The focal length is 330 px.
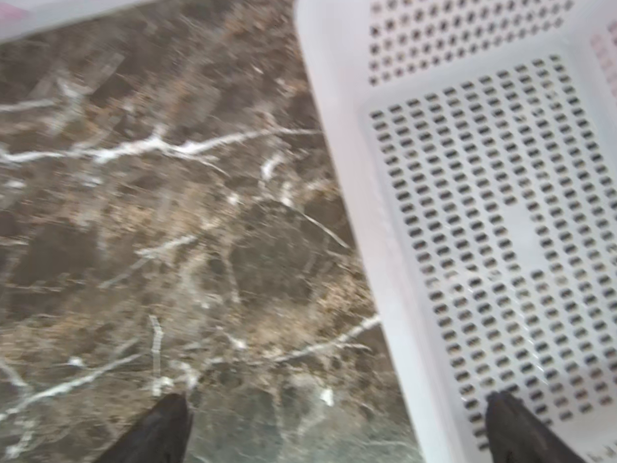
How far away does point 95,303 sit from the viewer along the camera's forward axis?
0.907 ft

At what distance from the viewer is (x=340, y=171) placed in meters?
0.164

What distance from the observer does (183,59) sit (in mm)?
293

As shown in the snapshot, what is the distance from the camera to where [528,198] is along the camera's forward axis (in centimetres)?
25.6

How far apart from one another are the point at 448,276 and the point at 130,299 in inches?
9.81

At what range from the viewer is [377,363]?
252mm

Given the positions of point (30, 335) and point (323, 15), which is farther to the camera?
point (30, 335)

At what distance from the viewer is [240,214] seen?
0.274 metres

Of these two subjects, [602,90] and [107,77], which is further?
[107,77]

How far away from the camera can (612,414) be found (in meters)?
0.233

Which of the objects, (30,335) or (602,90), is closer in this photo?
(602,90)

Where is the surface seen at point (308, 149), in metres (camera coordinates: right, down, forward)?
(0.002, -0.063, 0.274)

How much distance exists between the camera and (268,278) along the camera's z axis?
26.6 cm

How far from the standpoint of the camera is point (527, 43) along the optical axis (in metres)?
0.253

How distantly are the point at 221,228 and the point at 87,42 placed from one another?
7.74 inches

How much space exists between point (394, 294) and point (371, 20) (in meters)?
0.163

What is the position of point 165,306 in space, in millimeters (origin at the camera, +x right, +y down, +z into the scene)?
(-109, 54, 271)

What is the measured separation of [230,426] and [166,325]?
86 mm

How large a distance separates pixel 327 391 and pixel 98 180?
0.242 metres

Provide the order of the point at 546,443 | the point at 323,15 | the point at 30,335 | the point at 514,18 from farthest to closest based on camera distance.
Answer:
the point at 30,335 > the point at 514,18 > the point at 323,15 > the point at 546,443

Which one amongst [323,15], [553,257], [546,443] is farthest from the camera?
[553,257]

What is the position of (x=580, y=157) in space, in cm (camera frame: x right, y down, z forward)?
(22.2, -5.6, 25.2)

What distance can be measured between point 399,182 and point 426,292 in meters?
0.084
